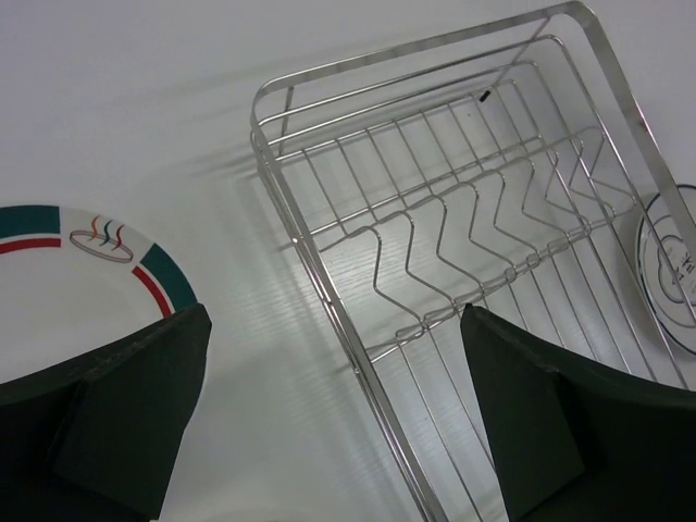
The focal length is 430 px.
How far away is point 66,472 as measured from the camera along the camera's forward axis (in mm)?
74

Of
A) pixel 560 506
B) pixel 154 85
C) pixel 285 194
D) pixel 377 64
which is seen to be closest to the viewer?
pixel 560 506

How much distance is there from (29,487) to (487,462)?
1.222 ft

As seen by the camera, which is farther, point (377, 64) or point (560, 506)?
point (377, 64)

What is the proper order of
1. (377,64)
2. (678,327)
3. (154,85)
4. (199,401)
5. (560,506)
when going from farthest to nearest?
(678,327)
(377,64)
(154,85)
(199,401)
(560,506)

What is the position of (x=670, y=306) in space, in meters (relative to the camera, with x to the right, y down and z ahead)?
(0.361, 0.051, 0.478)

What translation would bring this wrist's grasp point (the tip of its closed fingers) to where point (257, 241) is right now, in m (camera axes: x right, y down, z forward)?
(-0.067, -0.034, 0.184)

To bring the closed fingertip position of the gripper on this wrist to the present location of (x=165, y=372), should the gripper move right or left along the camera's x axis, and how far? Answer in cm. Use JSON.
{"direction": "left", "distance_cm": 4.3}

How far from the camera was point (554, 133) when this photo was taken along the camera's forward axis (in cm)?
46.2

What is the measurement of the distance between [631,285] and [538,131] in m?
0.197

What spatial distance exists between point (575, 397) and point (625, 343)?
45.3 centimetres

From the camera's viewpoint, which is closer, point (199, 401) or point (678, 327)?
point (199, 401)

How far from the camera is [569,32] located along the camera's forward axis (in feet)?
1.636

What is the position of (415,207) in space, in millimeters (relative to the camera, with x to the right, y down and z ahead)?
(58, -49, 385)

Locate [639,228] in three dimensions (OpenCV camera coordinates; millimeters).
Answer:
(327, -37, 480)

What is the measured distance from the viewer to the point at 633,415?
0.058 meters

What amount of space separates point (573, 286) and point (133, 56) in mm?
450

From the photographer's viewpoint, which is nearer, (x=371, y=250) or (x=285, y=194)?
(x=285, y=194)

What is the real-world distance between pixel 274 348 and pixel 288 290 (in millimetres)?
46

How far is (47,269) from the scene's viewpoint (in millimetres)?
279

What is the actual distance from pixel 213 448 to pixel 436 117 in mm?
344

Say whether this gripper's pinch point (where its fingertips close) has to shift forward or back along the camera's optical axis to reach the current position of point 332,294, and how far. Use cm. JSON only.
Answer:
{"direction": "forward", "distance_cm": 8.8}

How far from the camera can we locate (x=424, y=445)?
1.157 feet

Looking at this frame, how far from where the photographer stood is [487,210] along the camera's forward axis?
1.360 ft

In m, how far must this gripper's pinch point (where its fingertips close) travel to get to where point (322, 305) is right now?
0.196

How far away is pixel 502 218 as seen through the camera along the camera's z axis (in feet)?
1.376

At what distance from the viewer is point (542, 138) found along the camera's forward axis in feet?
1.486
